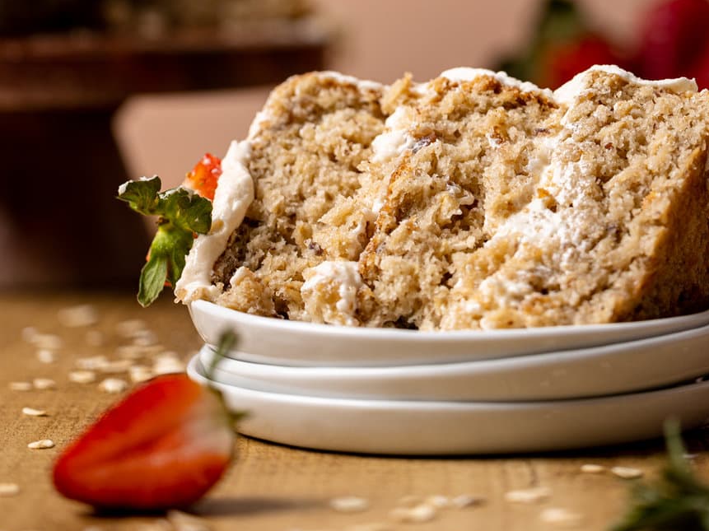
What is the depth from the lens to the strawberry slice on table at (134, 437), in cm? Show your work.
Opposite edges: (55, 460), (232, 460)
Real span across the view ≈ 4.3 cm
Apparent span = 232 − 55 = 177 px
Focal length ≈ 3230 px
Distance = focal length × real span ÷ apparent span = 3230 × 4.3 ÷ 177 = 78.5 cm
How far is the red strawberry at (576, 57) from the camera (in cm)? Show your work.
Opposite edges: (538, 82), (620, 53)
Real span across the view ≈ 3.4 cm
Apparent span = √((620 − 538)² + (82 − 53)²) = 87 px
Distance = focal length × real span ÷ apparent span = 3230 × 3.4 ÷ 87 = 126.2 cm
